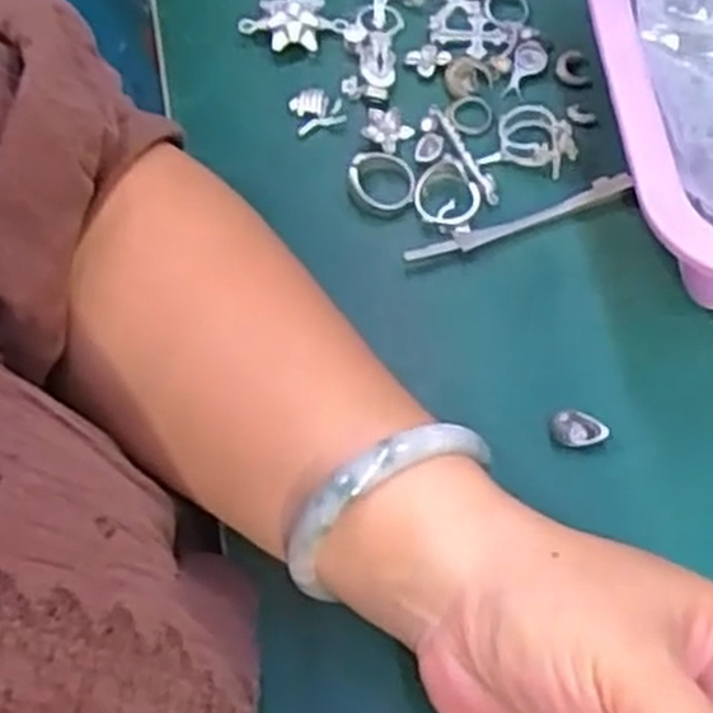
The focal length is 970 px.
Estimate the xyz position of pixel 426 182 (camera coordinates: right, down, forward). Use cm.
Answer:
(2.9, -7.0, 39.3)

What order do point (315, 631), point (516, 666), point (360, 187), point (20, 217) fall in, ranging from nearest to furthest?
point (516, 666) < point (20, 217) < point (315, 631) < point (360, 187)

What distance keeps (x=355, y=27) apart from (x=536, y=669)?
0.301 m

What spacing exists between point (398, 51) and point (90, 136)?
0.598 feet

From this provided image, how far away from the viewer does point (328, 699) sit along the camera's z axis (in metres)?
0.316

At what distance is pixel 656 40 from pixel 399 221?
118 mm

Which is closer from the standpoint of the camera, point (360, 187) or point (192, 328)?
point (192, 328)

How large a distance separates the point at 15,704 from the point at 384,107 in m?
0.282

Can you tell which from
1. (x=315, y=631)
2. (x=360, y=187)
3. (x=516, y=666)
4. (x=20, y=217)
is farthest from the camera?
(x=360, y=187)

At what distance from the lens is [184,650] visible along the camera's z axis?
0.246 m

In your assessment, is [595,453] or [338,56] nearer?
[595,453]

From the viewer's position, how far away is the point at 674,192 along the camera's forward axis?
0.298 metres

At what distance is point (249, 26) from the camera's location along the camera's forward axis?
43.4 cm

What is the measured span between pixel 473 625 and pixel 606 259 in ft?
0.609

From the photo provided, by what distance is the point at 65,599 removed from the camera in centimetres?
21.9

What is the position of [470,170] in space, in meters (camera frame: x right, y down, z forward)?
(0.047, -0.075, 0.393)

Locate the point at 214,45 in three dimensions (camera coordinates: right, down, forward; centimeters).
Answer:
(-6.1, -13.6, 44.1)

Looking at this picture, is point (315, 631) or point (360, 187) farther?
point (360, 187)

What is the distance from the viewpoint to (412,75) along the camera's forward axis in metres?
0.422

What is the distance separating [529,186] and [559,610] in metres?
0.213

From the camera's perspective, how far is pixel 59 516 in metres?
0.232

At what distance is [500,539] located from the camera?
24.6 centimetres

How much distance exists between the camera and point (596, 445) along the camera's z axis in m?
0.341
